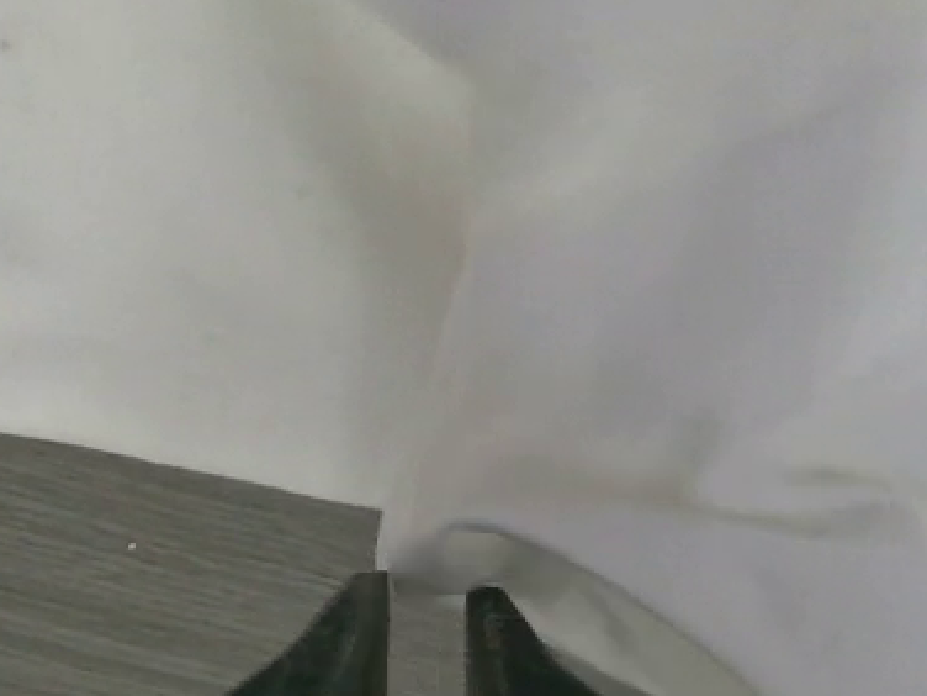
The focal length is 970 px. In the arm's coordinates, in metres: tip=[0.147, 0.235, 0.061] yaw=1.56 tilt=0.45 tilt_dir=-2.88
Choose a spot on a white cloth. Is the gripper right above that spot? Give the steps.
White cloth: at (795, 339)
Spot straight below the gripper: (453, 495)
Offset right in the image: about 0.060 m
Offset up in the image: about 0.033 m
Image right, in the arm's axes = (cos(yaw), sin(yaw)) = (cos(1.56), sin(1.56)) = (0.011, 1.000)
Image up, in the arm's axes = (-sin(yaw), cos(yaw)) = (-1.000, 0.011)
Move = offset right * image right + offset up * image up = 0.060 * (0.011, 1.000) + 0.033 * (-1.000, 0.011) = (-0.032, 0.060) m
New position = tip + move = (0.147, 0.235) + (-0.032, 0.060) = (0.115, 0.295) m
Distance to move = sqrt((-0.032)^2 + 0.060^2) = 0.068 m
Lined up (within 0.02 m)? 0.068 >= 0.02, so no
